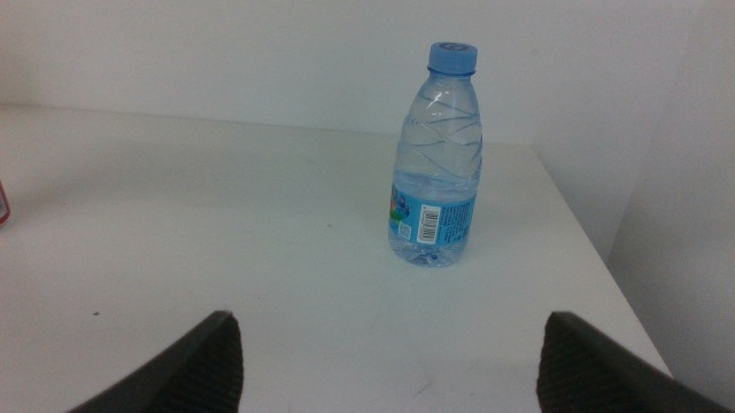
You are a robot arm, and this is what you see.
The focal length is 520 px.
In this wrist-cam shot, should you move up or down to point straight at the blue cap? up
what is distance of the blue cap to the camera
In centimetres, please. 34.9 centimetres
How far is it, along the gripper's heading, from the fingertips to the bottle at pixel (440, 143)? In centimetres, please. 25.9 centimetres
My fingers vs the bottle at pixel (440, 143): how far apart, left to right? In centimetres, please. right: 4.4 centimetres
gripper has to go right for the blue cap? (yes/no) yes
